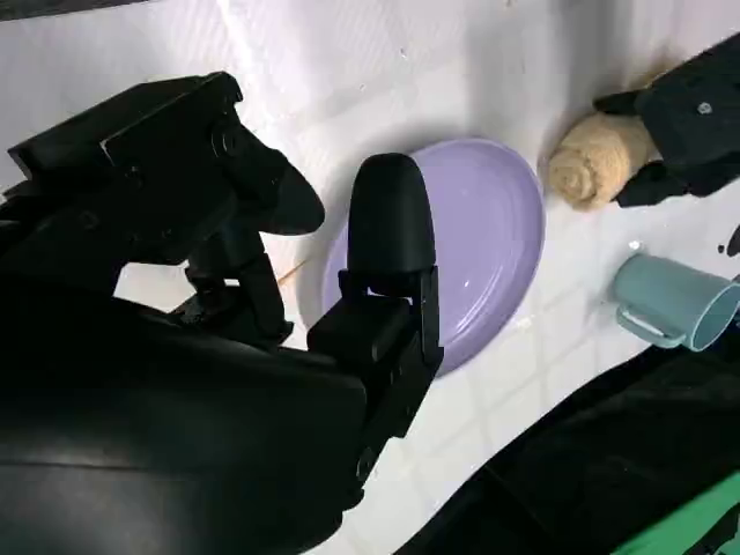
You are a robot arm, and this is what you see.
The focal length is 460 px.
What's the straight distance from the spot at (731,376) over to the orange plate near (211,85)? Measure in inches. Not in frame.
